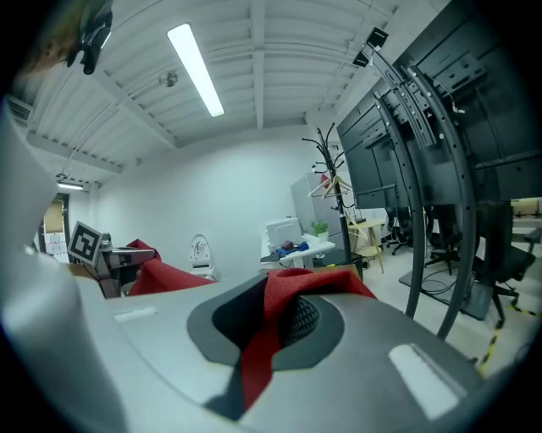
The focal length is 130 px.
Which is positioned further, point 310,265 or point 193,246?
point 193,246

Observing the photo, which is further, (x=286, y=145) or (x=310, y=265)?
(x=286, y=145)

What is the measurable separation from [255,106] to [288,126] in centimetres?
70.5

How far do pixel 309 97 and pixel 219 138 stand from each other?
1.687 metres

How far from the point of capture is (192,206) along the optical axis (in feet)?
6.234

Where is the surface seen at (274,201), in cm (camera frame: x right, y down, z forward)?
(2.4, -15.4, 200.2)

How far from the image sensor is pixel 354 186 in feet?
2.737

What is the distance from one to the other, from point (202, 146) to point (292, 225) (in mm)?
2097

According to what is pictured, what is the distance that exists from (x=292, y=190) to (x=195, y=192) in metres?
1.587

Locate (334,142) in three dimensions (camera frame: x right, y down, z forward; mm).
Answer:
(1070, -1199, 1936)

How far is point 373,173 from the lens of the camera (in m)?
0.626

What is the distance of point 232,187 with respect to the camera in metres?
1.964

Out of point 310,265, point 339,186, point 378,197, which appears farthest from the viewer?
point 310,265

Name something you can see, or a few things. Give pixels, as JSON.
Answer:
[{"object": "cloth", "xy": [262, 342]}]

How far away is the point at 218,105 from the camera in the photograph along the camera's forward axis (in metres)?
1.153

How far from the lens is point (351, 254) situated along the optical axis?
0.904m

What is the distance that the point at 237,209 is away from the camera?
195.3 centimetres

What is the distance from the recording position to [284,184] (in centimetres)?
202.5
